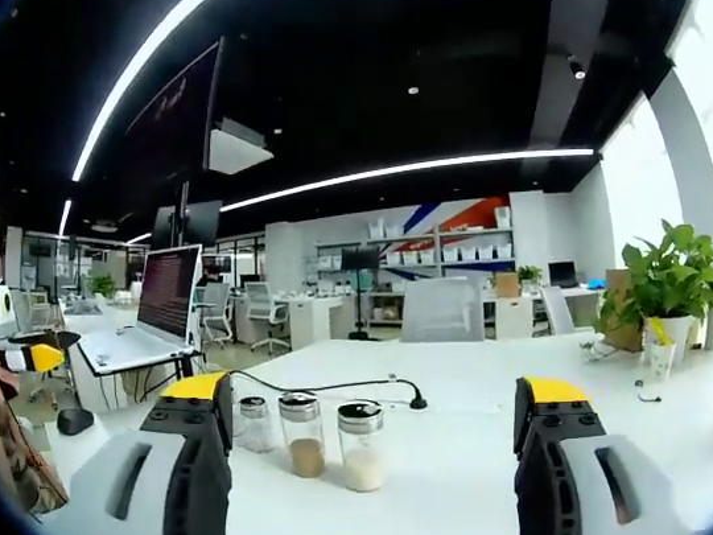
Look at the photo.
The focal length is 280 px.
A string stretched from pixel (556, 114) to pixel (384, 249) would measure 3.9m.
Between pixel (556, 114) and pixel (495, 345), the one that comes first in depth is pixel (495, 345).
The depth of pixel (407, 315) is 1.5m.
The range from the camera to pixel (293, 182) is 4.4m.
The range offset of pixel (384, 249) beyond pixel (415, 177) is 0.7m.
